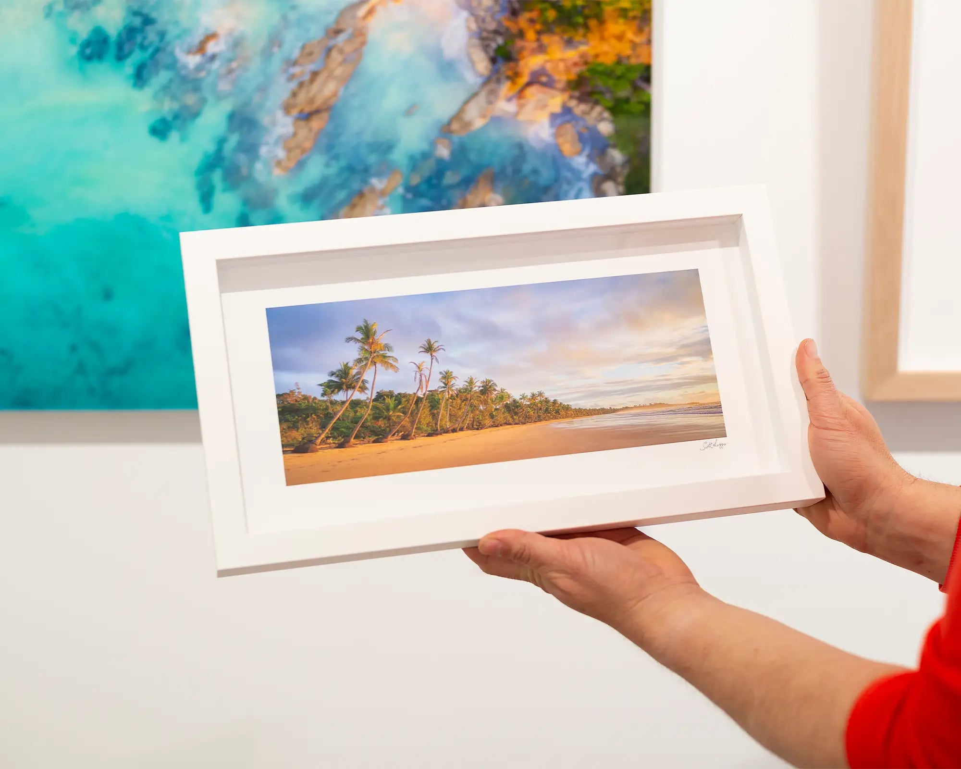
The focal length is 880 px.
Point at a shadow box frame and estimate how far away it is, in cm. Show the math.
Pixel: (469, 254)
Endpoints: (200, 393), (791, 354)
Apparent span = √((791 − 200)² + (393 − 354)²) = 592 px
Actual span ≈ 42.7 cm
Distance from the camera = focal length × actual span ÷ apparent span = 880 × 42.7 ÷ 592 = 63.5 cm
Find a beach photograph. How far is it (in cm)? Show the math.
Pixel: (493, 377)
Endpoints: (277, 396), (712, 353)
Apparent span = √((712 − 277)² + (396 − 353)²) = 437 px
Actual span ≈ 32.1 cm
Distance from the camera = focal length × actual span ÷ apparent span = 880 × 32.1 ÷ 437 = 64.6 cm
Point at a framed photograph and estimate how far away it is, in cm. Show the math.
Pixel: (493, 375)
Endpoints: (200, 399), (791, 351)
Apparent span = √((791 − 200)² + (399 − 351)²) = 593 px
Actual span ≈ 43.2 cm
Distance from the camera = focal length × actual span ÷ apparent span = 880 × 43.2 ÷ 593 = 64.1 cm
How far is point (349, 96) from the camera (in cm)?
79.5
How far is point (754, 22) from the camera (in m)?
0.810
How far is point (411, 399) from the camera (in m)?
0.643
